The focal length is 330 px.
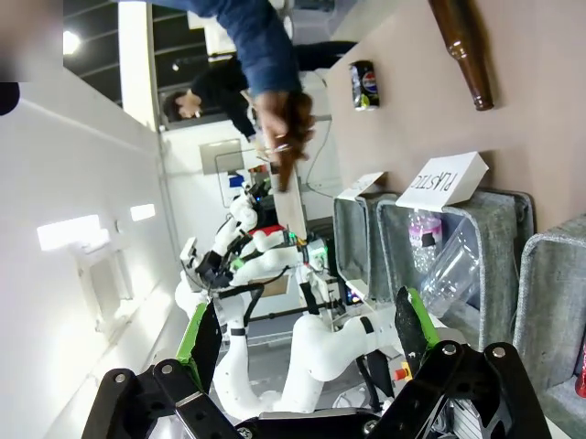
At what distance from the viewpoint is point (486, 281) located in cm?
32.6

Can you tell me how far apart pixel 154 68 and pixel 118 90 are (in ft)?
2.866

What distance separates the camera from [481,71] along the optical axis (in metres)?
0.340

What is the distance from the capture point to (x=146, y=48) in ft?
16.834

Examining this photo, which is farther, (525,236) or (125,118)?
(125,118)

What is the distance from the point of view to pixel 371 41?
25.45 inches

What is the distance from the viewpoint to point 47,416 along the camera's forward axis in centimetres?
134.8

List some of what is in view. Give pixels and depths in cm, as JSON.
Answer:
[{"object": "can", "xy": [364, 85], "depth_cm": 67.4}]

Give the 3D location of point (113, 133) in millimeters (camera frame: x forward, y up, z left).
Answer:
(3562, 1138, 2196)

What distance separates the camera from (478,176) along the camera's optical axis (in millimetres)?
388

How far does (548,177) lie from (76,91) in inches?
139.09

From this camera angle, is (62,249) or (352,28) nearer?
(62,249)

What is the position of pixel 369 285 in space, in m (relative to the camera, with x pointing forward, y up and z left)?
(0.673, -0.124, -0.158)

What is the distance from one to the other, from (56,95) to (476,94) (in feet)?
9.942

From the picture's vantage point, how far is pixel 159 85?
5.533 metres

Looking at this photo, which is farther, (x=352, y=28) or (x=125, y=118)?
(x=125, y=118)

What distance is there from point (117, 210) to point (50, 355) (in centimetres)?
199.4

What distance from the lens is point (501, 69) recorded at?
328 millimetres
